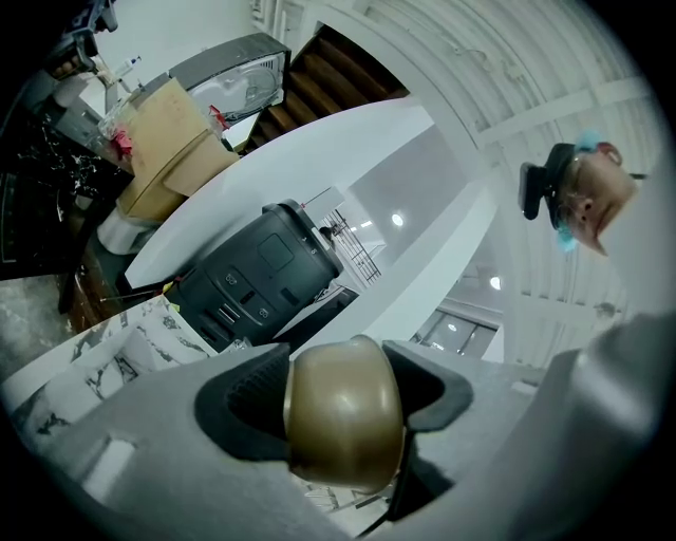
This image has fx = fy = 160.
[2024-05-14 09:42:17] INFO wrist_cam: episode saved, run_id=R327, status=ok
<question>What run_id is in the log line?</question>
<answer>R327</answer>
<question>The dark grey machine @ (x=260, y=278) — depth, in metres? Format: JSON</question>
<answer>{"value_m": 0.721}</answer>
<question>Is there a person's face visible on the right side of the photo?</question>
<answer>Yes, a person's face shows on the right.</answer>
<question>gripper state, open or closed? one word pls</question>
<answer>Closed</answer>
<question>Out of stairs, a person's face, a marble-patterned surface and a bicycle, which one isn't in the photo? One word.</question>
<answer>Bicycle</answer>
